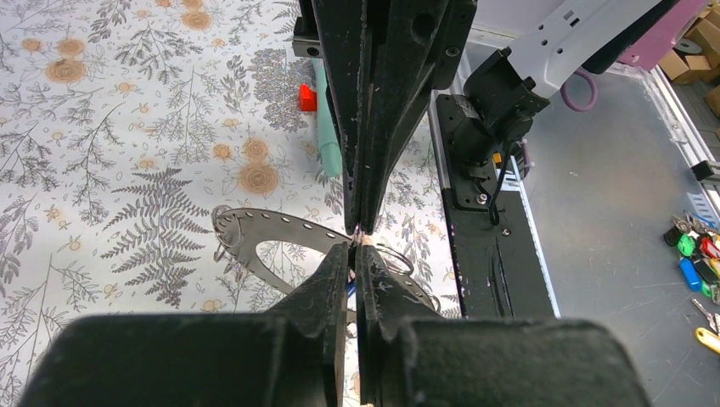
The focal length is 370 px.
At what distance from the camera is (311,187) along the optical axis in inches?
17.39

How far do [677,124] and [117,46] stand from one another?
38.35 inches

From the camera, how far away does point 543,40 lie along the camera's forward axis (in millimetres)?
374

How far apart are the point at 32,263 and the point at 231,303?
18.0 cm

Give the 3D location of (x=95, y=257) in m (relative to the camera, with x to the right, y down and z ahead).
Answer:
(-0.255, 0.048, 0.346)

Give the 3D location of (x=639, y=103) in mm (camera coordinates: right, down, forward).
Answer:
(552, -206, 717)

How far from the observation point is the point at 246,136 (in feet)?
1.483

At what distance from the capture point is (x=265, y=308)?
0.362 meters

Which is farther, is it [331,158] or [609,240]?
[609,240]

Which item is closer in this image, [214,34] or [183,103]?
[183,103]

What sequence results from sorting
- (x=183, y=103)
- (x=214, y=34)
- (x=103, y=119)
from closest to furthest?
(x=103, y=119), (x=183, y=103), (x=214, y=34)

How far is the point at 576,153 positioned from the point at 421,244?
0.345 metres

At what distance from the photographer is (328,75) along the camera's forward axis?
0.125 metres

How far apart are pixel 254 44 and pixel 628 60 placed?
76.7 centimetres

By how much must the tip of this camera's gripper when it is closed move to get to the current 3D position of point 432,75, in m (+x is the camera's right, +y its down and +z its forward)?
(0.034, -0.078, 0.016)

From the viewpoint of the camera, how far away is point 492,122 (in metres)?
0.427

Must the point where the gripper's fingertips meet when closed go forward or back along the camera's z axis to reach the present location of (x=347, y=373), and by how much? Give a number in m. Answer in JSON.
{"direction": "back", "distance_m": 0.056}

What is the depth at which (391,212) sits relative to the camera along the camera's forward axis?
1.489ft

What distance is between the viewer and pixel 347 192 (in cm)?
14.3

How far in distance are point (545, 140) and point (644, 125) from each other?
0.857 feet

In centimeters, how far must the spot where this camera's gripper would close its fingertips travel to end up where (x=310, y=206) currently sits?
28.6

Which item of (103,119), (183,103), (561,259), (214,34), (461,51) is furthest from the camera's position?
(214,34)

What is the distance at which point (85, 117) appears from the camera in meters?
0.409

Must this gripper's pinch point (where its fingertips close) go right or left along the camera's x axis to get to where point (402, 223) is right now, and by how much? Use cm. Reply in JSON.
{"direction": "right", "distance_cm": 5.2}

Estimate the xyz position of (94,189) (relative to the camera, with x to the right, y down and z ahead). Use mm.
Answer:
(-277, -19, 375)

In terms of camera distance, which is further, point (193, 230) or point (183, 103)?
point (183, 103)

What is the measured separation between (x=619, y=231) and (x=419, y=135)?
1.083 feet
